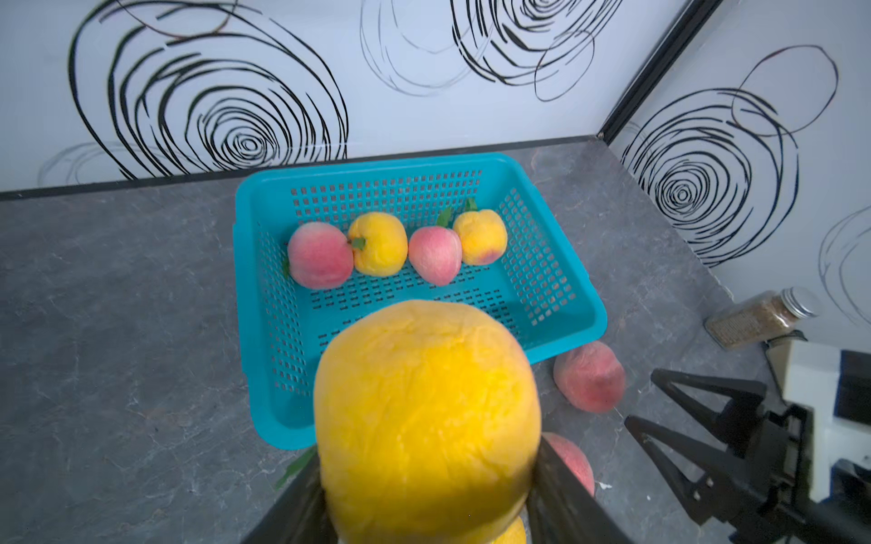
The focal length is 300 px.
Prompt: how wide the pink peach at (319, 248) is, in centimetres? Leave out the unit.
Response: 6.9

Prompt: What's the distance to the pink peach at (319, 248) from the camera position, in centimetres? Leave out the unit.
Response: 33.7

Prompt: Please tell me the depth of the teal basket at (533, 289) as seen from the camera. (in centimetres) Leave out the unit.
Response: 40.5

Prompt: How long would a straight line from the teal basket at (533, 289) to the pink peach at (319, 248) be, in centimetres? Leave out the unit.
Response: 27.3

